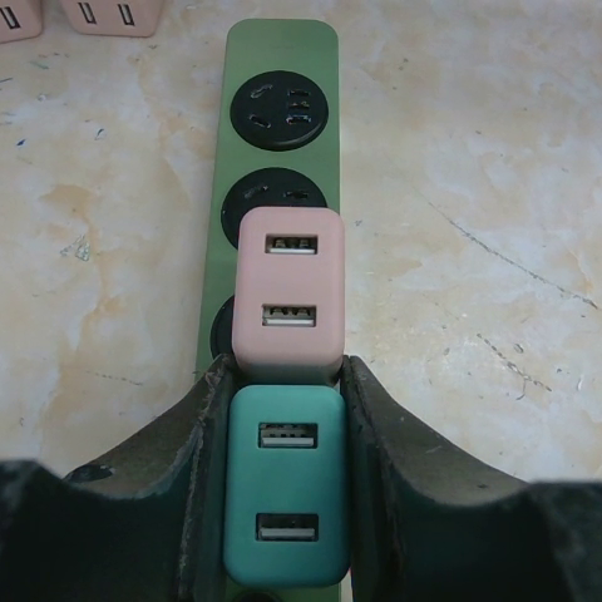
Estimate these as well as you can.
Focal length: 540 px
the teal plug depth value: 11.0 cm
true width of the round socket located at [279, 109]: 3.6 cm
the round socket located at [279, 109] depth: 20.4 cm
